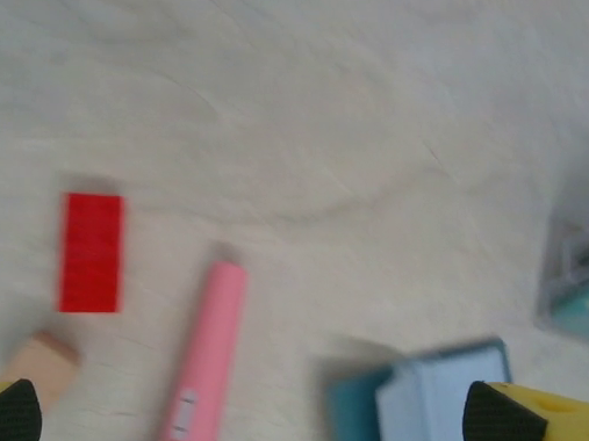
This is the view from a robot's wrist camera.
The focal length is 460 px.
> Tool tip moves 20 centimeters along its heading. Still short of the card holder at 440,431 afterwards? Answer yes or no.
No
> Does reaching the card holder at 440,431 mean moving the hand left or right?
right
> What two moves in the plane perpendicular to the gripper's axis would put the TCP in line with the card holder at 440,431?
12.9 centimeters to the right and 17.9 centimeters down
